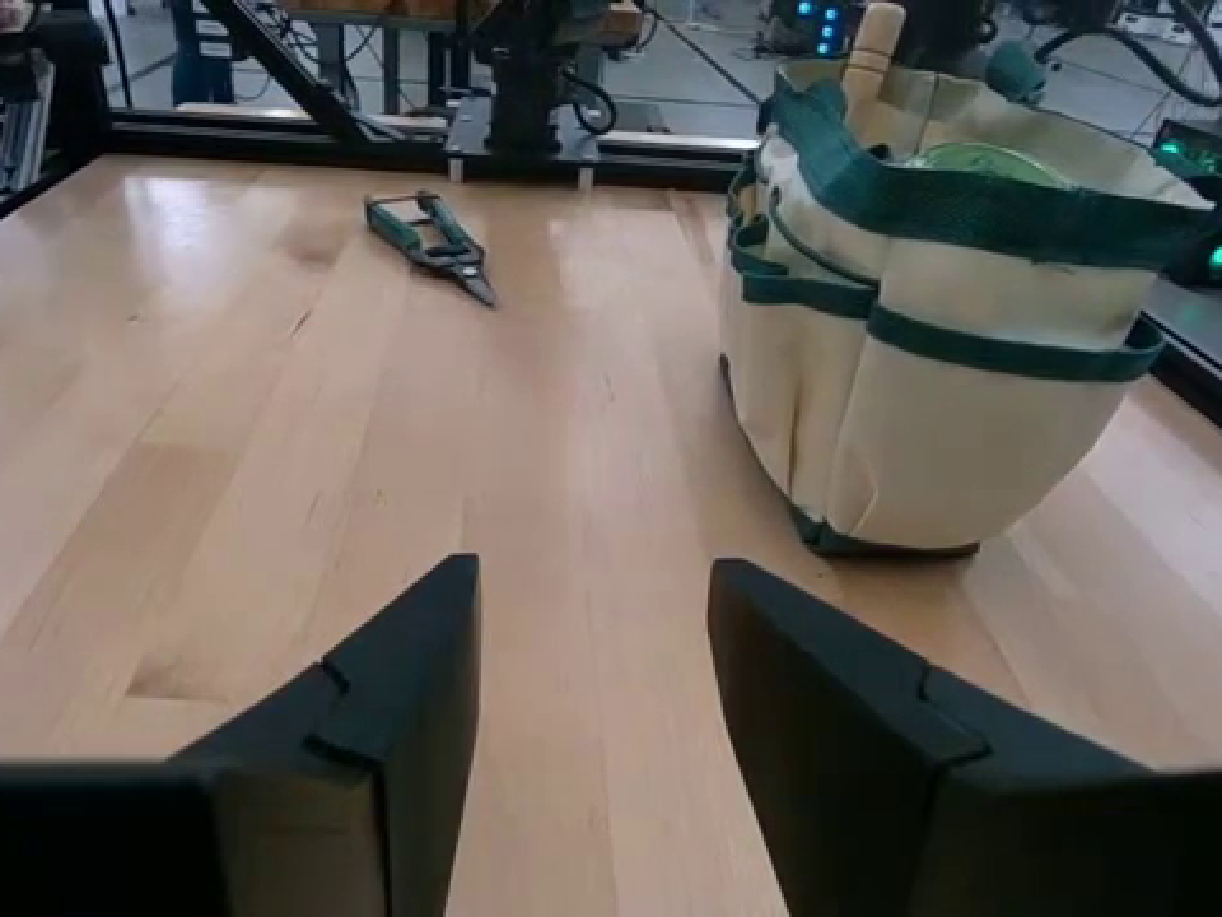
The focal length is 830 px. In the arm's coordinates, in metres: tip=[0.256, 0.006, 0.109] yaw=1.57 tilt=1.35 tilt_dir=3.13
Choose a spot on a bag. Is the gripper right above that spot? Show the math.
Bag: pixel (966, 304)
Going straight down, the gripper lands: below the picture
Offset right in the picture: about 0.119 m
Offset up in the picture: about 0.146 m
Picture right, in the arm's axes = (cos(yaw), sin(yaw)) = (cos(1.57), sin(1.57)) = (0.001, 1.000)
Picture up, in the arm's axes = (-sin(yaw), cos(yaw)) = (-1.000, 0.001)
Move = offset right * picture right + offset up * picture up = 0.119 * (0.001, 1.000) + 0.146 * (-1.000, 0.001) = (-0.146, 0.119) m
New position = tip + move = (0.256, 0.006) + (-0.146, 0.119) = (0.110, 0.125) m
Length of the move = sqrt((-0.146)^2 + 0.119^2) = 0.188 m
Lined up (within 0.02 m)? 0.188 >= 0.02, so no
